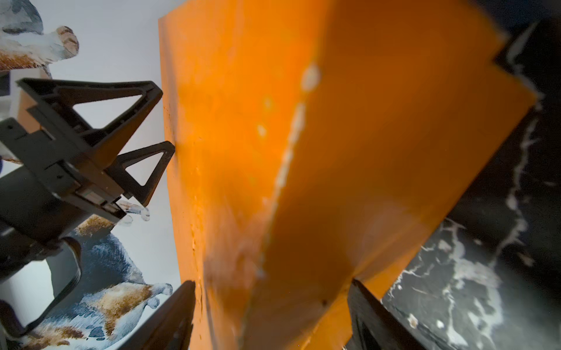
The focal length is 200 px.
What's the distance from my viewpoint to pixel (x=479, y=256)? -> About 0.092 metres
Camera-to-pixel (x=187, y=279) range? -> About 0.180 metres
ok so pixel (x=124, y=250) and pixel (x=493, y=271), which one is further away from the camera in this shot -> Pixel (x=124, y=250)
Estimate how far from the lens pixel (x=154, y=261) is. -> About 0.459 metres
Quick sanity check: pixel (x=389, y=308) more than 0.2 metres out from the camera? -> Nope
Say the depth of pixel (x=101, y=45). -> About 0.378 metres
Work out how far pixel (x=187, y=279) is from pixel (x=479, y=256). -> About 0.204 metres
